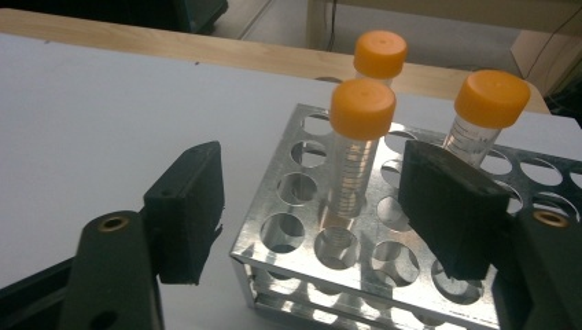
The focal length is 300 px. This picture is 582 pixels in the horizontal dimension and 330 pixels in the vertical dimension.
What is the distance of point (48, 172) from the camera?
0.772ft

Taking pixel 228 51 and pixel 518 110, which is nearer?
pixel 518 110

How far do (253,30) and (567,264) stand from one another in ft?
6.611

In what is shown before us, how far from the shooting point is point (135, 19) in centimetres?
126.1

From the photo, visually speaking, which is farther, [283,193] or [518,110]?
[283,193]

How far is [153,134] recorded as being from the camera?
26.6cm

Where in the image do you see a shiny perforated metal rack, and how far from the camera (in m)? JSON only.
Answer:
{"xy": [385, 275], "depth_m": 0.114}

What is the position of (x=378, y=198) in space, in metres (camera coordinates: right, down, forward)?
(0.040, 0.016, 0.137)

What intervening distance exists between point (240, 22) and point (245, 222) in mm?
2050

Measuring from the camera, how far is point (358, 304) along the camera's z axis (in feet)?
0.428

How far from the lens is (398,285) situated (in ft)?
0.369

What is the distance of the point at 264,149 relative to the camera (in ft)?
0.844

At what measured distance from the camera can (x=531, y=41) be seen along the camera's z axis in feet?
5.211

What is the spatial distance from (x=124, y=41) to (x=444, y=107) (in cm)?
42.0

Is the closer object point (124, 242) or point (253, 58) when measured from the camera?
point (124, 242)

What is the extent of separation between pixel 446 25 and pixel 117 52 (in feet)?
7.298

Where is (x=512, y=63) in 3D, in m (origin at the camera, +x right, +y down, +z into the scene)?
(1.268, -0.576, 1.691)

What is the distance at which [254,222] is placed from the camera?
5.08 inches

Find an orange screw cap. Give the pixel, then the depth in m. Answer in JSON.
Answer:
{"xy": [363, 110], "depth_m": 0.091}
